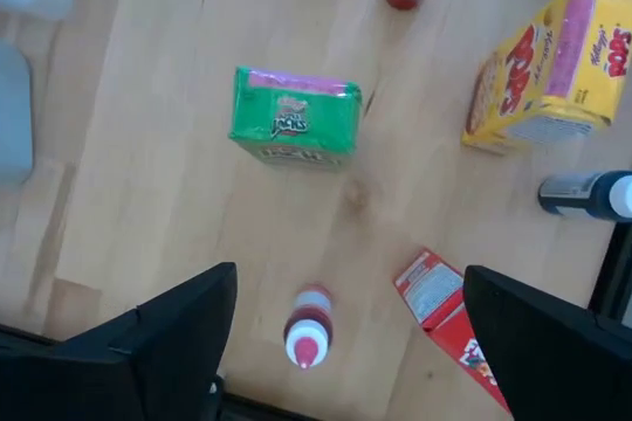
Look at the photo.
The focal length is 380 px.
- gripper has to go left to reach the small red-capped bottle near [308, 333]?
- Yes
- Shift needed to aim at the red packet, excluding any forward motion? Round it. Use a full sentence.
- Getting the TCP in line with the red packet takes 6 cm to the right and 7 cm down.
- Find the left/right offset of the blue-capped bottle near [603, 193] relative to the tips of the gripper. Round it. Use a full sentence.
- Seen from the wrist camera, the blue-capped bottle near [603, 193] is offset from the fingertips by 18 cm to the right.
- Should the hand be moved left or right to match up with the green carton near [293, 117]? Use a full sentence.
- The green carton is positioned to the gripper's left.
- How far are you from the yellow cereal box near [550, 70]? Measure from the fingertips. Round it. Use a full sentence.
- The gap from the gripper tips to the yellow cereal box is around 18 cm.
